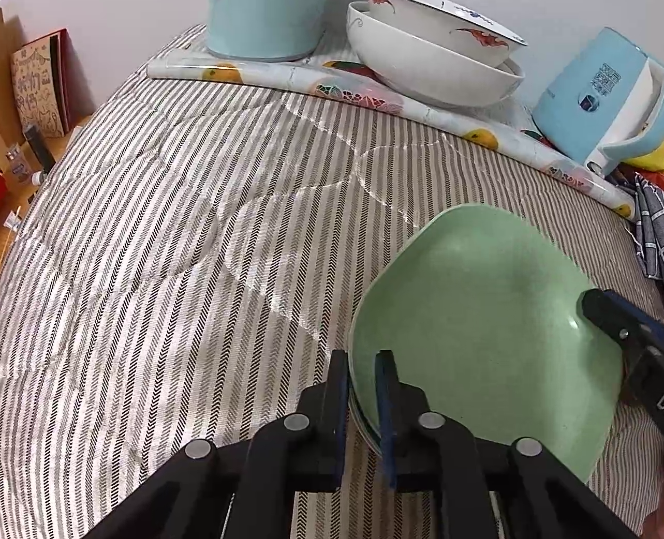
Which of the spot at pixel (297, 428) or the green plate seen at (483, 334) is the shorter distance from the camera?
spot at pixel (297, 428)

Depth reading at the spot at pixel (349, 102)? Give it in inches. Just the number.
10.0

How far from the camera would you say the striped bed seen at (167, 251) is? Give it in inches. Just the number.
6.6

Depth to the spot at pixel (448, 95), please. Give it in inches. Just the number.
9.5

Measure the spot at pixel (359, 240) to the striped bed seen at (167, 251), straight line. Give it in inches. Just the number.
4.6

